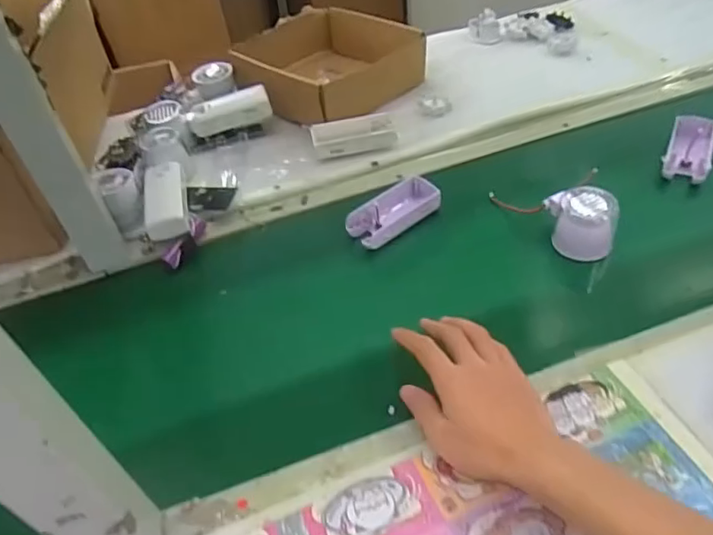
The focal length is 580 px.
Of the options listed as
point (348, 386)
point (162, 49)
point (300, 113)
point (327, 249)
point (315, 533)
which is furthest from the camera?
point (162, 49)

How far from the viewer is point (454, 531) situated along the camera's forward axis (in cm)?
41.0

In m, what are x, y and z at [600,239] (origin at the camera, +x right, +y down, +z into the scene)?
(0.245, -0.029, 0.584)

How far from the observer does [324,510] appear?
1.394ft

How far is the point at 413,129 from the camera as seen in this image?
0.743 m

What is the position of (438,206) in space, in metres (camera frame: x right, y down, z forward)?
(0.093, -0.069, 0.658)

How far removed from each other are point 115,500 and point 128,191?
15.61 inches

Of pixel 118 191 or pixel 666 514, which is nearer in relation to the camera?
pixel 666 514

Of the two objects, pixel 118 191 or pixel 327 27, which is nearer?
pixel 118 191

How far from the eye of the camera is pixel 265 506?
43.9cm

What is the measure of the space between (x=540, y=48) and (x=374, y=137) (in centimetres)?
34.8

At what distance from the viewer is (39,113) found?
20.43 inches

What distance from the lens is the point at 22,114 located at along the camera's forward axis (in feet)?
1.671

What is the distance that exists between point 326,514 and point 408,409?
10.4cm

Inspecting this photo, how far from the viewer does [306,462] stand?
0.466m

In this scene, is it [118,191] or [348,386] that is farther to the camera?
[118,191]

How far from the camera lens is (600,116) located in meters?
0.775

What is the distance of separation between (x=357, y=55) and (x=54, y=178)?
1.687 ft

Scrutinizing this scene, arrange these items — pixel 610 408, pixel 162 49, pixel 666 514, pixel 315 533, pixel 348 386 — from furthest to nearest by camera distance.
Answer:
pixel 162 49
pixel 348 386
pixel 610 408
pixel 315 533
pixel 666 514

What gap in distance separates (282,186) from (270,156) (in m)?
0.060

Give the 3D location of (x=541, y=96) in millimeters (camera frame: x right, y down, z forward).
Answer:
(250, -232, 789)

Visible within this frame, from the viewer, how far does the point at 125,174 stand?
0.672 meters

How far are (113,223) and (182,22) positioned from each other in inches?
53.41
